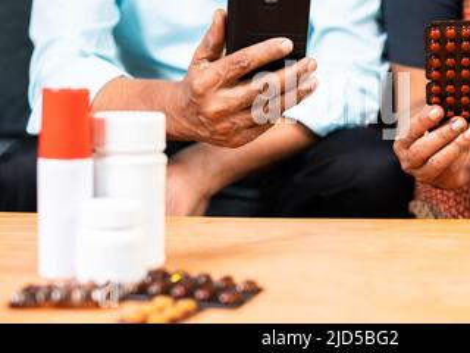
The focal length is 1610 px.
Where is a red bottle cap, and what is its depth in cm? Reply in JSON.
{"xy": [65, 124], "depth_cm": 112.1}
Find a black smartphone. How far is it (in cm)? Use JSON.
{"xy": [269, 8], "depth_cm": 136.7}
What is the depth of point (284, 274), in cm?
117.0
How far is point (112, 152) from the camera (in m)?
1.14
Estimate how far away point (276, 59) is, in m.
1.39
